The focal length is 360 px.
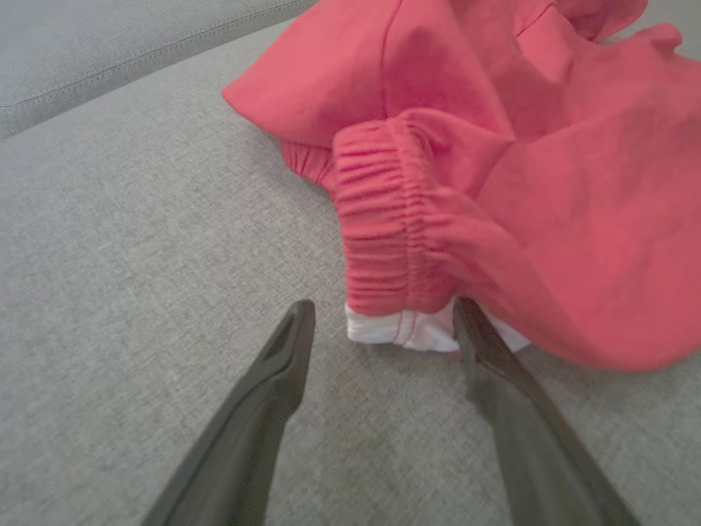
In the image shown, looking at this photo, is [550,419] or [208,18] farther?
[208,18]

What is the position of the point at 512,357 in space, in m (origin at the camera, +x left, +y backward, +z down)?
(-0.037, -0.078, 0.022)

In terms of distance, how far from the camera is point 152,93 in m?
0.24

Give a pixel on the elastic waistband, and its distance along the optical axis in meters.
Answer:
[382, 226], 0.086 meters

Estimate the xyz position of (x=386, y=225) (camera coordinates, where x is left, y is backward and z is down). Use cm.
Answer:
(-0.9, -8.5, -0.9)

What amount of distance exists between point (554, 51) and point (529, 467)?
0.556 ft

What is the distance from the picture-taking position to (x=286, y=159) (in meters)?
0.15

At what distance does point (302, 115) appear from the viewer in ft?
0.41

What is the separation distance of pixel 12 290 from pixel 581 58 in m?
0.28

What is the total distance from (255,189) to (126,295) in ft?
0.21

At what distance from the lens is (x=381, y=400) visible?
9.9cm

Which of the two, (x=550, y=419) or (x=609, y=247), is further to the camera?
(x=609, y=247)

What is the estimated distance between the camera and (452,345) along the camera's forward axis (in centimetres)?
10.2

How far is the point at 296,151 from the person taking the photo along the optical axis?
14.1cm

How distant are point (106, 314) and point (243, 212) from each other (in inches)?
2.34

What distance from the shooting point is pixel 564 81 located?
5.71 inches

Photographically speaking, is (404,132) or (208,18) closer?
(404,132)

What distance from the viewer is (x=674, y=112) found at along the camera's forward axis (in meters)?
0.14
